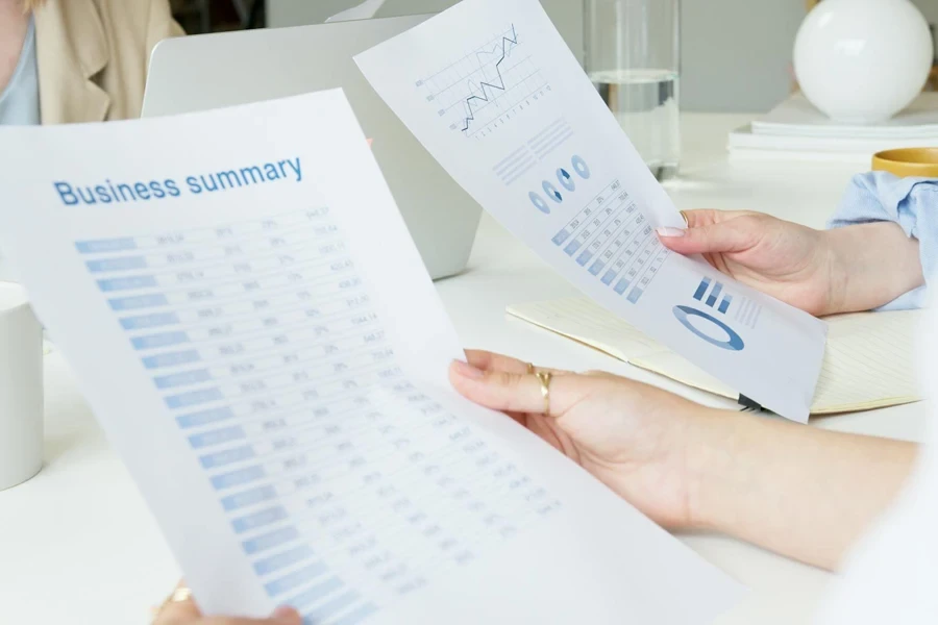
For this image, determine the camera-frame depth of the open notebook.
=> Somewhere near 97.4 cm.
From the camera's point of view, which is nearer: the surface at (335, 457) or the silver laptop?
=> Looks like the surface at (335, 457).
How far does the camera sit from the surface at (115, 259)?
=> Looks like 73.2 cm.
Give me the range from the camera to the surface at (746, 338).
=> Its depth is about 98.9 cm.
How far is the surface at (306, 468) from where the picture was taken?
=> Maybe 74.7 cm.
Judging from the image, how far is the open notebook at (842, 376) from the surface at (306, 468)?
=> I'd say 38.6 cm.
